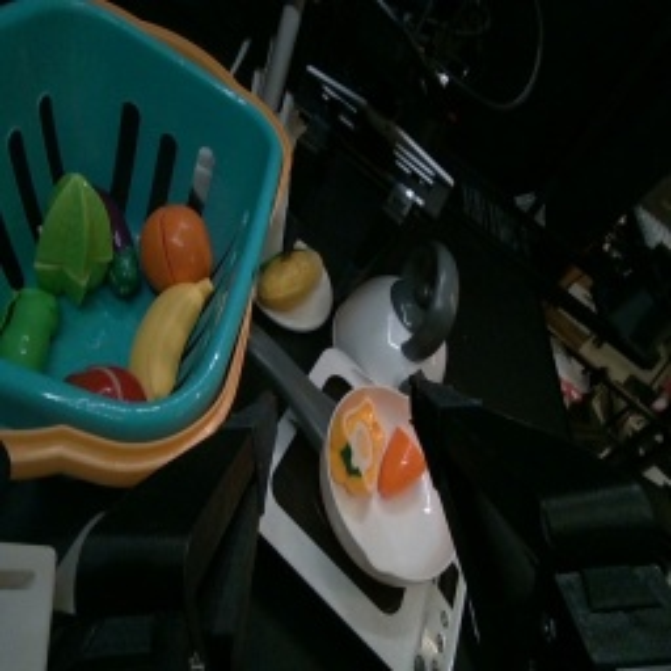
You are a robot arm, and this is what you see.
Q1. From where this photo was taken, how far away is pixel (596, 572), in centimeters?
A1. Maybe 7.1 cm.

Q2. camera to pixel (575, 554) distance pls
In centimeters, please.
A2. Roughly 7.1 cm from the viewpoint.

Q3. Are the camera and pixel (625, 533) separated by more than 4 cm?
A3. Yes

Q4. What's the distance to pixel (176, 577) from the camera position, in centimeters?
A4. Approximately 6.8 cm.

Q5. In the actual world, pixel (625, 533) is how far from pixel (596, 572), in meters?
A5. Roughly 0.007 m.

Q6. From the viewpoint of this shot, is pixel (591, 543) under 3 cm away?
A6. No

